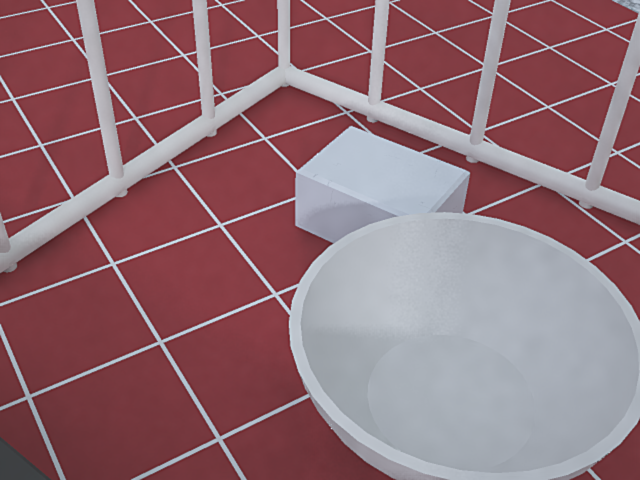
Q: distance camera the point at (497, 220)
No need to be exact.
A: Approx. 23 cm
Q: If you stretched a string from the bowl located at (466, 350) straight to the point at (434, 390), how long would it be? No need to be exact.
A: Approx. 2 cm
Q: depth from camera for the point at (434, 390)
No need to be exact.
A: Approx. 22 cm
